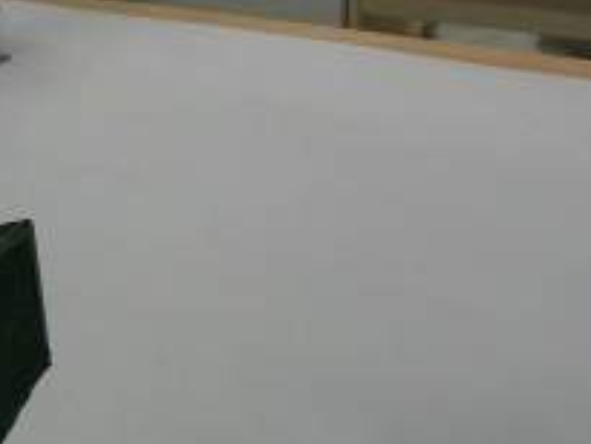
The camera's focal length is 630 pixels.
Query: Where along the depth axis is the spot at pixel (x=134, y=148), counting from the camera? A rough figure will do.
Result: 13 in
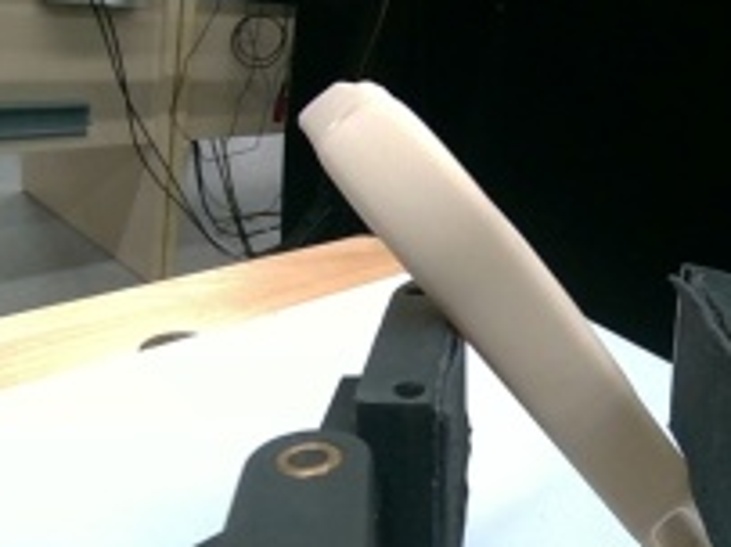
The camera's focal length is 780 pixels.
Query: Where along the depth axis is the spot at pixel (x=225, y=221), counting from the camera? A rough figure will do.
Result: 74 in
